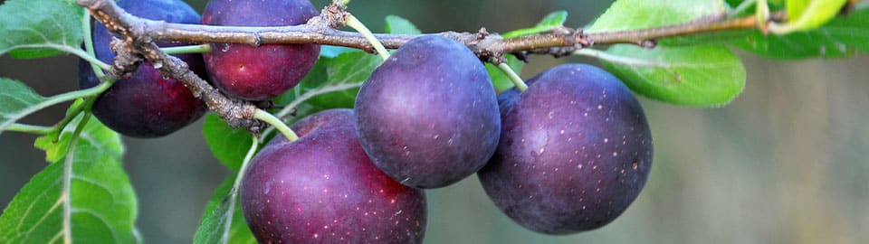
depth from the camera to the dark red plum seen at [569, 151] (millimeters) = 263
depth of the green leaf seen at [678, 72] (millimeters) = 279
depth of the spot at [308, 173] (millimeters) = 264
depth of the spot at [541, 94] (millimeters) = 270
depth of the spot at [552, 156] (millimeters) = 263
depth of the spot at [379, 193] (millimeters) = 266
